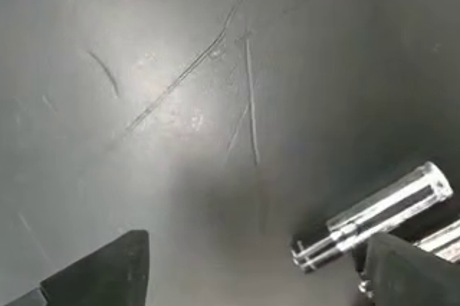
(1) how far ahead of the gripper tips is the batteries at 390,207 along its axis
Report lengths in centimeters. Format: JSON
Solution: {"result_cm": 1.7}
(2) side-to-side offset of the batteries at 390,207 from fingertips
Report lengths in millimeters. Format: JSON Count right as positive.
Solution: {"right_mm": 35}
